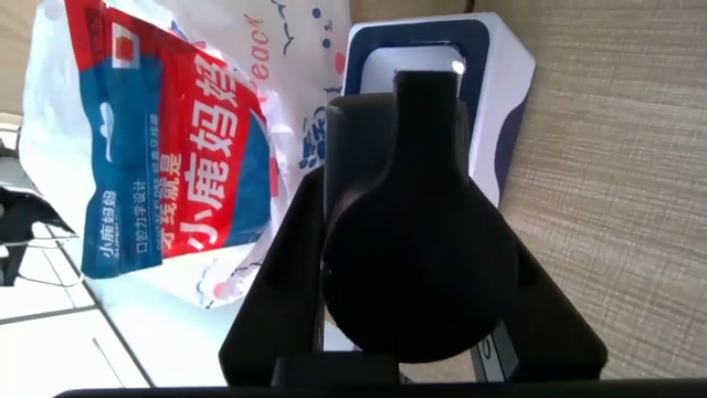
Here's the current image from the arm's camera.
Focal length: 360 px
**What's the range from the camera to the spot seen at (359, 142) in centimeters? Leave out the unit.**
9.1

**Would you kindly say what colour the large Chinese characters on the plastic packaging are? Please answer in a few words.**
White

**The spot at pixel (631, 199) to the spot at pixel (583, 362), how far in centimeters? Leave out the unit.**
14.4

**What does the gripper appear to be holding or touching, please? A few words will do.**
A black object with a rounded end

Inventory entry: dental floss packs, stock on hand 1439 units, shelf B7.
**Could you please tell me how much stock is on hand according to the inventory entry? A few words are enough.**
1439 units

**Out of the spot seen at (493, 66) and the spot at pixel (295, 44), which is closer in?**
spot seen at (493, 66)

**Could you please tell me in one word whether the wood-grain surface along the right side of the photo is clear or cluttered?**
Clear

